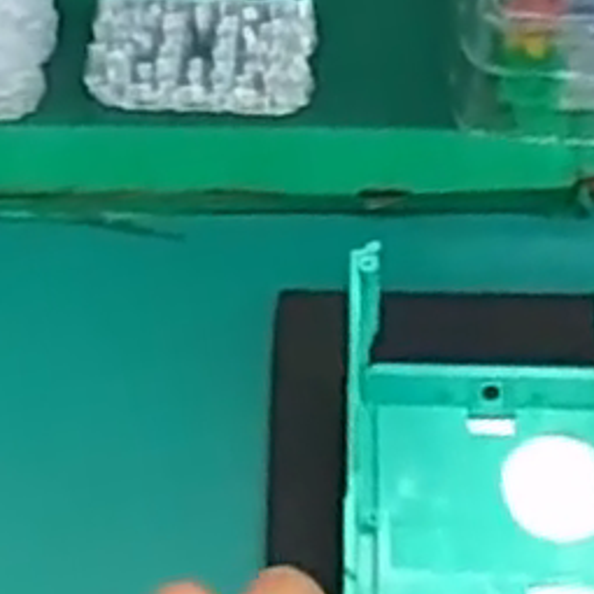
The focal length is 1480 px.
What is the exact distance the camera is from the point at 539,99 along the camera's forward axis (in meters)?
0.431

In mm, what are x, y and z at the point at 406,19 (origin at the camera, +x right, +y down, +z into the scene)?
(33, -84, 443)

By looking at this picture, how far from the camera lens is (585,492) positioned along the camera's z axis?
1.269 ft

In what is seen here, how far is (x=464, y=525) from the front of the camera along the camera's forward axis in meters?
0.387

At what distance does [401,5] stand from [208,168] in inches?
3.06

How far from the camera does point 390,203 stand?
425 mm

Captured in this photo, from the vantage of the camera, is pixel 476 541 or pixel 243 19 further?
pixel 243 19

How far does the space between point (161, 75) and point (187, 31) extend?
1.7 centimetres

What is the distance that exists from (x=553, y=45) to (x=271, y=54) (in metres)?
0.083

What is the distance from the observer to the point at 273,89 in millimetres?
433

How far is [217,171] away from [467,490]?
0.117 meters

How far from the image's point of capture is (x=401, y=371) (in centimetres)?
40.0

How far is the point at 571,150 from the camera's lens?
0.425 meters

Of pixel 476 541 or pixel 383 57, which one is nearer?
pixel 476 541

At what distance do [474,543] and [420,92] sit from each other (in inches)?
5.23

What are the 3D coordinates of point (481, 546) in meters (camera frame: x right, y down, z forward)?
(0.047, 0.063, 0.385)

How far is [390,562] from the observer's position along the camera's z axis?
382 millimetres

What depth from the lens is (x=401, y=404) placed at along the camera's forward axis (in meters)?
0.399

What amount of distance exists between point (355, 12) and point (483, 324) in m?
0.102

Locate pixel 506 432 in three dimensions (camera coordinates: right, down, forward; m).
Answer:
(0.055, 0.035, 0.397)
